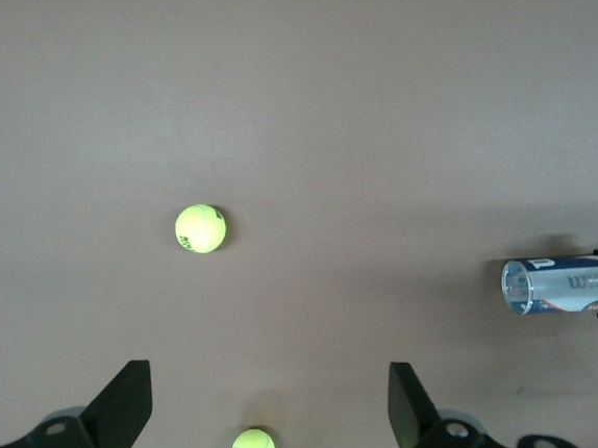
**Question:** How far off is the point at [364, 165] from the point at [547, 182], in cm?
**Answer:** ~26.6 centimeters.

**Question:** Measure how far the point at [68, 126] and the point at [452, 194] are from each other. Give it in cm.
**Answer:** ~56.6 centimeters.

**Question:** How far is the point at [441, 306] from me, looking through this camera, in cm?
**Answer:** ~60.8 centimeters.

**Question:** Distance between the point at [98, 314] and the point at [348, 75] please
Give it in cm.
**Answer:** ~51.8 centimeters.

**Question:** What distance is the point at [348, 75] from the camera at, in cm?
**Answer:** ~56.6 centimeters.

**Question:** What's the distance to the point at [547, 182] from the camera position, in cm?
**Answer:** ~58.2 centimeters.

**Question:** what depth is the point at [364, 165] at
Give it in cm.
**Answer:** ~58.2 centimeters.

